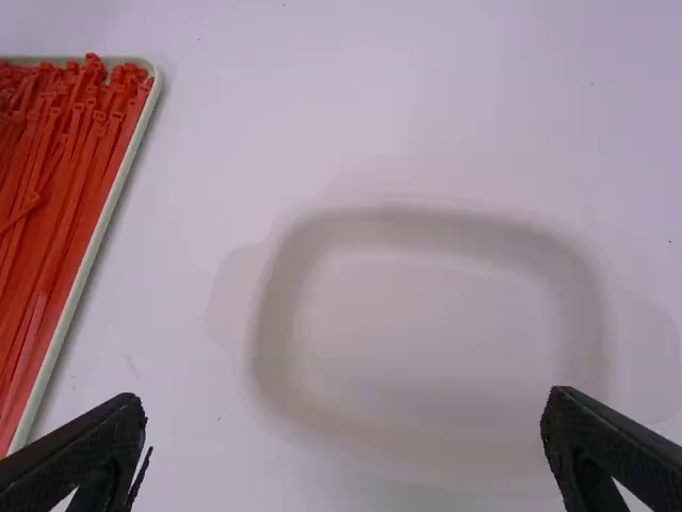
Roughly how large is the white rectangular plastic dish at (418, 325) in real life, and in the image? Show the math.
Actual size ~ 18.7 cm
Edge pixels: (255, 310), (612, 376)
Size in pixels = sqrt((612 - 255)**2 + (376 - 310)**2) = 363 px
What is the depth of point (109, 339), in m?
0.28
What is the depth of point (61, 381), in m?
0.28
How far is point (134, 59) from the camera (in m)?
0.37
